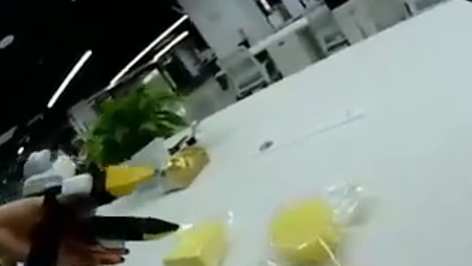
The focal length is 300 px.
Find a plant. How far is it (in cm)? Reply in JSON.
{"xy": [144, 116], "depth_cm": 93.4}
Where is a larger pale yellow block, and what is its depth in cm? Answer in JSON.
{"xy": [201, 251], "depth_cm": 39.7}
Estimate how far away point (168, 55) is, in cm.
527.3
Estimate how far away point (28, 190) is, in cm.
31.8
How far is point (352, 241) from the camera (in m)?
0.29
